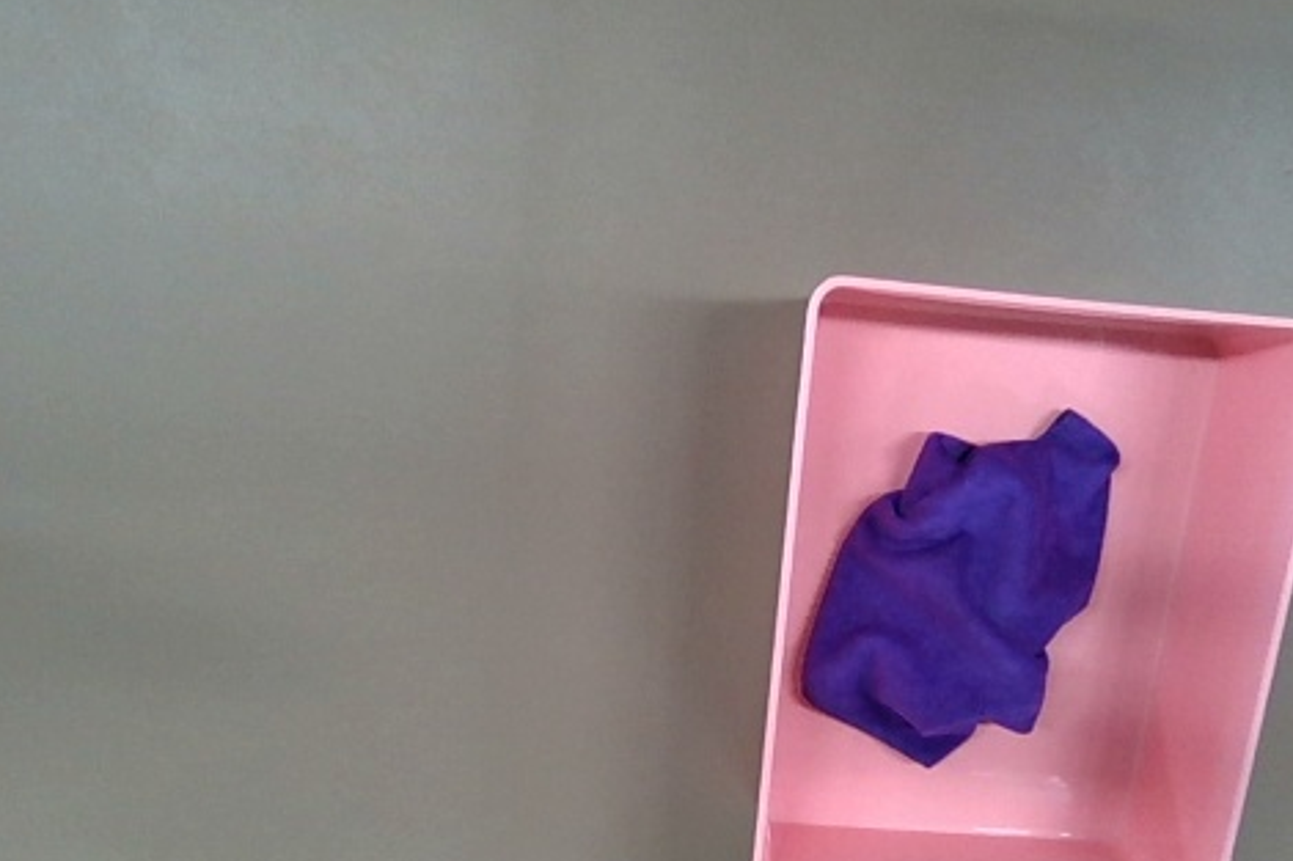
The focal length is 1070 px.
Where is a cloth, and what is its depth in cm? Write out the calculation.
Pixel: (966, 565)
Edge pixels: (891, 743), (1022, 440)
Apparent size = √((1022 − 891)² + (743 − 440)²) = 330 px
Actual size ≈ 18.0 cm
Distance from the camera = focal length × actual size / apparent size = 1070 × 18.0 / 330 = 58.4 cm
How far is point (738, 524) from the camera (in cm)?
58.0
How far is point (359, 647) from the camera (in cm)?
59.1
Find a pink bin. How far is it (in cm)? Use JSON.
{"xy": [1071, 834], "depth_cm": 63.2}
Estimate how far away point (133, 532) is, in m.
0.571
